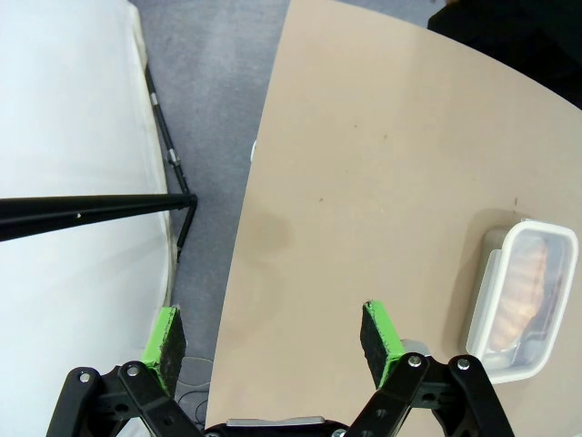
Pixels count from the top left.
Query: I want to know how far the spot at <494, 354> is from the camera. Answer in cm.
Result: 34.9 cm
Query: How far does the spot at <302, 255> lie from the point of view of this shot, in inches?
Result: 13.7 in
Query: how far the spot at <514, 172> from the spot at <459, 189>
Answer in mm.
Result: 88 mm
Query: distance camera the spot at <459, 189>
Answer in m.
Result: 0.338 m
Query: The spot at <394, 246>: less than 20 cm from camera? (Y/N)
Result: N
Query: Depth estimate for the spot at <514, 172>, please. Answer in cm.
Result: 33.5 cm
